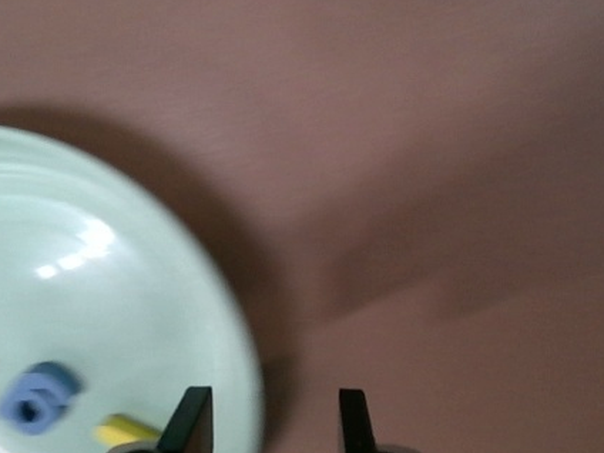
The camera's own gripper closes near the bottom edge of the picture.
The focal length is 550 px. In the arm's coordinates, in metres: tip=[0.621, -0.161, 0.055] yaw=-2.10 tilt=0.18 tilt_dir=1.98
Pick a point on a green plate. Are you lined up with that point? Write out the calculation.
Green plate: at (0, 248)
Going straight down, the gripper lands at: (298, 347)
Offset right in the picture: about -0.117 m
Offset up in the picture: about 0.042 m
Picture right, in the arm's axes = (cos(yaw), sin(yaw)) = (cos(-2.10), sin(-2.10)) = (-0.505, -0.863)
Picture up, in the arm's axes = (-sin(yaw), cos(yaw)) = (0.863, -0.505)
Move = offset right * picture right + offset up * picture up = -0.117 * (-0.505, -0.863) + 0.042 * (0.863, -0.505) = (0.095, 0.080) m
New position = tip + move = (0.621, -0.161) + (0.095, 0.080) = (0.716, -0.081) m
Length of the move = sqrt(0.095^2 + 0.080^2) = 0.124 m
Lined up (within 0.02 m)? 0.124 >= 0.02, so no
